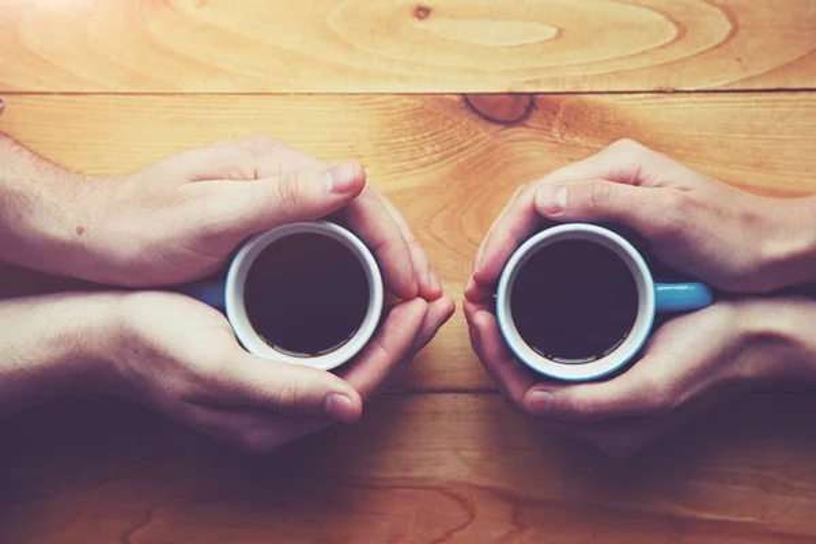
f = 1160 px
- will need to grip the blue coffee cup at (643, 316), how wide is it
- 7.9 cm
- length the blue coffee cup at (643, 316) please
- 11.3 cm
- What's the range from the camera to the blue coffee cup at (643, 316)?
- 60.4 cm
